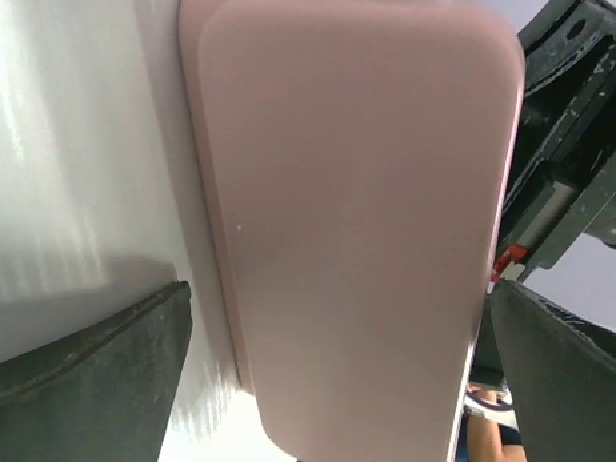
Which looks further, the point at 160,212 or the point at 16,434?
the point at 160,212

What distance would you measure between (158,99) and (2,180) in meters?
0.04

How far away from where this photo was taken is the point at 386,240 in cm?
12.5

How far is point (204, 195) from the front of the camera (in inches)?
6.06

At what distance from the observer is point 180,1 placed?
129mm

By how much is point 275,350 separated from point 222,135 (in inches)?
2.98

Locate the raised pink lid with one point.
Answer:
[355,173]

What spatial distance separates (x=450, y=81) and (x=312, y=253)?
59 mm

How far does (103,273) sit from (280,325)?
0.06 m

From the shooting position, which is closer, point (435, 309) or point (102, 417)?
point (102, 417)

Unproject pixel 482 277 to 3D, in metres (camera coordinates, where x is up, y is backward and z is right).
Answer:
(-0.011, -0.120, 0.041)

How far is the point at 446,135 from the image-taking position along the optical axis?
4.10 inches

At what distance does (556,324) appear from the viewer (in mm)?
103

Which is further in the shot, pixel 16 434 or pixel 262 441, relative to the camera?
pixel 262 441

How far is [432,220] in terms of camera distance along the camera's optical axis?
0.12 metres

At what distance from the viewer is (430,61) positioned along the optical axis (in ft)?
0.32

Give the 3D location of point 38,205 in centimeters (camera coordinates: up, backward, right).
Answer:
(0.5, -10.1, -5.1)

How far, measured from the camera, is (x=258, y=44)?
0.363 ft
